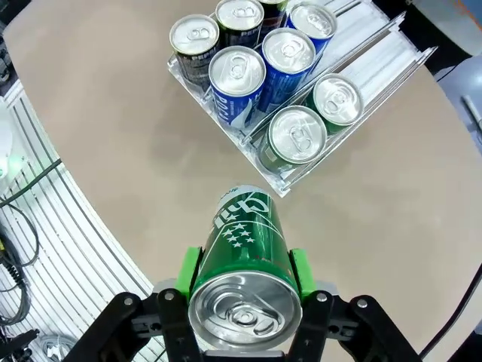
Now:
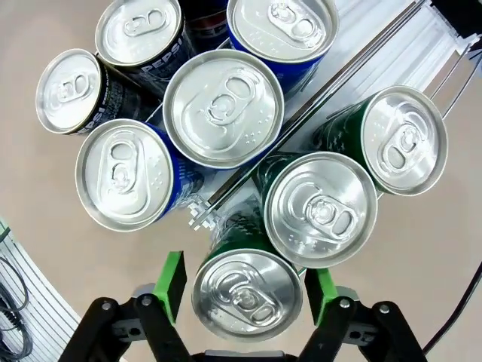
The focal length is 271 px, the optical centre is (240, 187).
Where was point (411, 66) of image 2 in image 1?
[381, 68]
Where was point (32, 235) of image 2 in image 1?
[85, 164]
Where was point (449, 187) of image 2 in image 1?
[411, 149]
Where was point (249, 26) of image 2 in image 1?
[299, 21]
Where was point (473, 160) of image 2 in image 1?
[429, 133]
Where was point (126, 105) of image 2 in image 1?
hidden
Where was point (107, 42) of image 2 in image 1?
[221, 16]
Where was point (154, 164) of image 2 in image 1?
[255, 69]
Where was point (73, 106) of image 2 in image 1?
[198, 43]
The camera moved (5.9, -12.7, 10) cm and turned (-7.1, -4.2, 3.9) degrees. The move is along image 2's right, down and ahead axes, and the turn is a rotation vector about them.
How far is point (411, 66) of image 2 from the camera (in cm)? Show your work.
Match in image 1: (381, 68)
Lens distortion: too large to triangulate
Depth ≈ 23.0 cm
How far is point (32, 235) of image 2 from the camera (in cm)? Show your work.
Match in image 1: (85, 164)
Lens distortion: too large to triangulate
Depth ≈ 27.3 cm
